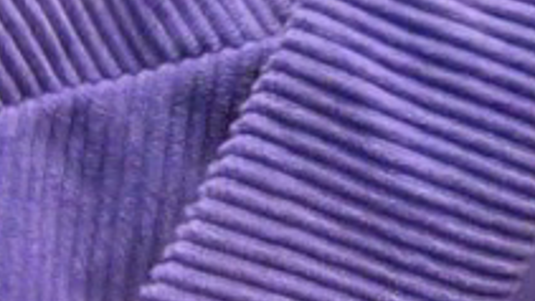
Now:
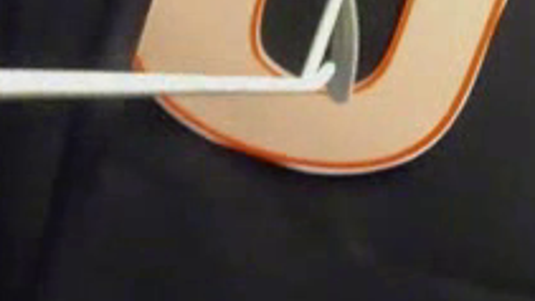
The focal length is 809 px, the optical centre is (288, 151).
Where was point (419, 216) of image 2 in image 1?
hidden
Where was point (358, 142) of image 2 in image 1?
hidden
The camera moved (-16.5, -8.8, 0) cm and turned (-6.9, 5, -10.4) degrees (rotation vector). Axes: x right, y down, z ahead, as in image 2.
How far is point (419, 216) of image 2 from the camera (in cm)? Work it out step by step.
Match in image 1: hidden, so can't triangulate
Depth: about 61.0 cm
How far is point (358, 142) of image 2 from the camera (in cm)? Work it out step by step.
Match in image 1: hidden, so can't triangulate
Depth: about 58.8 cm
